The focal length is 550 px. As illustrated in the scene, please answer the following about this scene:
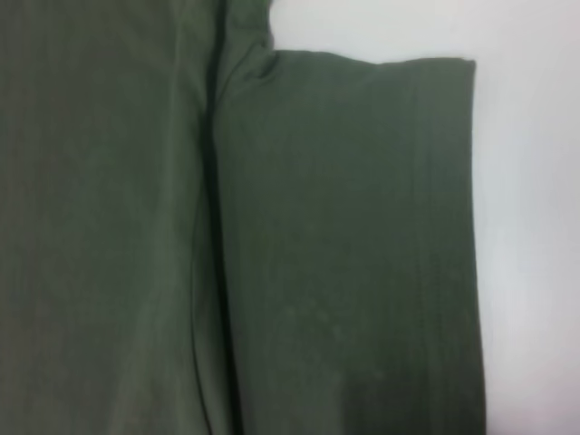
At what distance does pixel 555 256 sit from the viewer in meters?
0.184

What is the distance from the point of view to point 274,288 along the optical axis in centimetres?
21.1

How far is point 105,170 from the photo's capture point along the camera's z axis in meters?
0.245

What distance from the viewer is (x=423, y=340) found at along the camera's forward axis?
0.191 metres

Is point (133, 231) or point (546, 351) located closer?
point (546, 351)

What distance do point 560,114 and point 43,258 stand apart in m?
0.219

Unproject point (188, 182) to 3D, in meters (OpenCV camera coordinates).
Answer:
(-0.042, -0.014, 0.215)

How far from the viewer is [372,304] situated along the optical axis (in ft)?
0.651

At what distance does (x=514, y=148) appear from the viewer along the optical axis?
0.194 meters

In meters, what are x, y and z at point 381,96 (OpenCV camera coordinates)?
(0.033, -0.046, 0.207)

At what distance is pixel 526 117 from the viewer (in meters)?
0.194

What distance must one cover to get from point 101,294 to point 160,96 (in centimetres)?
9.0

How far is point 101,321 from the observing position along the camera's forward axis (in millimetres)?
234

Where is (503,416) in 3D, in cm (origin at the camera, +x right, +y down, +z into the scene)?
(6.8, 6.5, 18.2)

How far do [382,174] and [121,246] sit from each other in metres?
0.115

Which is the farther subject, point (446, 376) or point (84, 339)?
point (84, 339)

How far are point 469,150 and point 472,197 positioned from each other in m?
0.017

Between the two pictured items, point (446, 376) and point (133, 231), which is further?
point (133, 231)

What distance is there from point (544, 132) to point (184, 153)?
13.3 cm

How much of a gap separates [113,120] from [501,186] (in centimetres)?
16.6

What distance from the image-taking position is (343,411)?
0.195 meters
